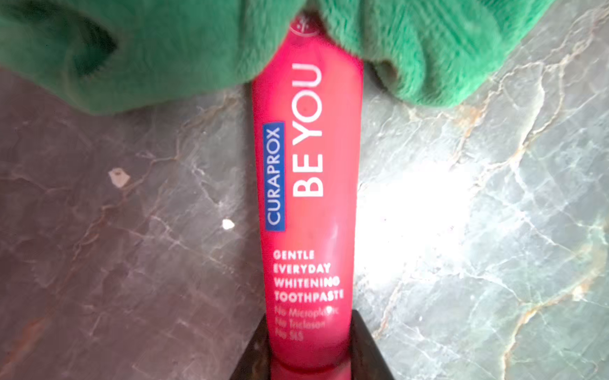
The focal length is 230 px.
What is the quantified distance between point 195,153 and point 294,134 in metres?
0.043

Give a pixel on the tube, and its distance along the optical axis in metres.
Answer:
[306,200], 0.073 metres

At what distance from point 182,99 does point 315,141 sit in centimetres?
5.5

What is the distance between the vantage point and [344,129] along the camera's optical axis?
76 millimetres

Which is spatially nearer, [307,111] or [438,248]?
[307,111]

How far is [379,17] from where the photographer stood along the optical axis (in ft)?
0.232

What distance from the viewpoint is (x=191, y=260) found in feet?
0.315

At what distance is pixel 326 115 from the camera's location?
74 millimetres

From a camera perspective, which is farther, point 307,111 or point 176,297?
point 176,297

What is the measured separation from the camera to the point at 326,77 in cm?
7.4

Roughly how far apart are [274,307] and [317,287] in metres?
0.015

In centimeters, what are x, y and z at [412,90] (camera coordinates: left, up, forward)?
(-3.9, 3.4, 8.4)

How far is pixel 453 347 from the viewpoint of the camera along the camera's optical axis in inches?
4.11

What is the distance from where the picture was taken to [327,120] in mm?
74

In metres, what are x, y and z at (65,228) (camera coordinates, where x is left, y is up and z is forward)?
(0.092, -0.014, 0.093)

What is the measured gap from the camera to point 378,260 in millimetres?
99

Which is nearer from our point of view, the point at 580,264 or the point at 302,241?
the point at 302,241

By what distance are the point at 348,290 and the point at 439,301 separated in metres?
0.054
